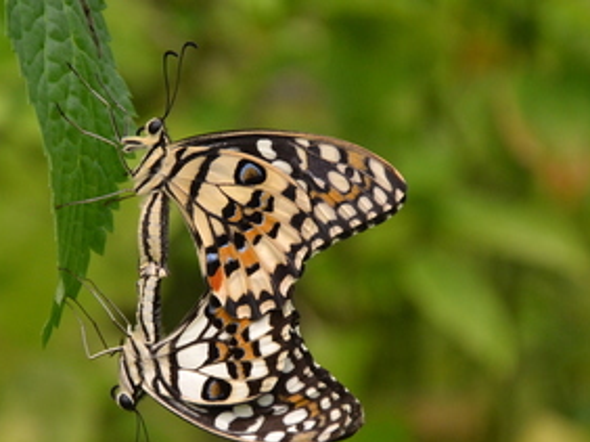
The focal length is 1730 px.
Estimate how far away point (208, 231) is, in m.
0.317
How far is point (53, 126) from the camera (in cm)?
24.5
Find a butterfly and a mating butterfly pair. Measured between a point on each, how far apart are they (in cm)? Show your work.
Butterfly: pixel (258, 200), depth ≈ 31.6 cm
Mating butterfly pair: pixel (247, 277), depth ≈ 31.4 cm
Difference across the image ≈ 1.4 cm
Depth difference = 31.6 - 31.4 = 0.2 cm
Straight-line distance = √(difference across the image² + depth difference²) = √(1.4² + 0.2²) = 1.4 cm
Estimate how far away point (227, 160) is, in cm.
31.4
